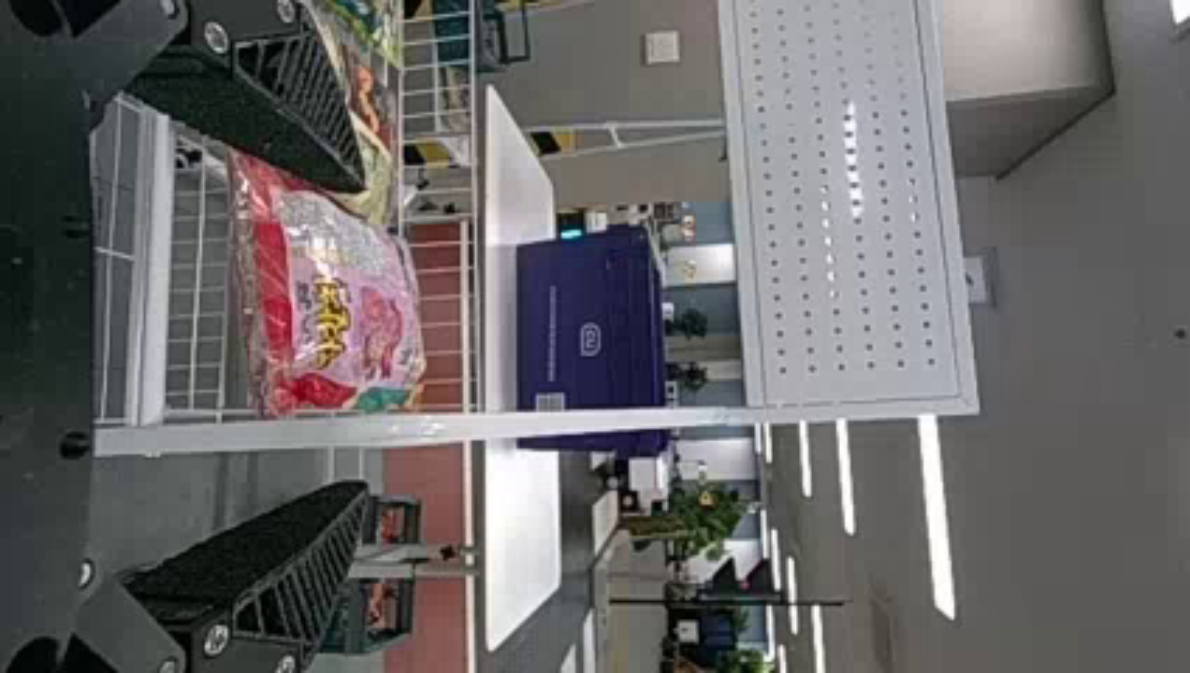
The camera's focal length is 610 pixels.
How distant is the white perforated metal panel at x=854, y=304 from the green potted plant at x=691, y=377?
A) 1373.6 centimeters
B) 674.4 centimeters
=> A) 1373.6 centimeters
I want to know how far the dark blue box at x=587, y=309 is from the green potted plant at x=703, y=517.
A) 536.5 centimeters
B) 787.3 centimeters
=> B) 787.3 centimeters
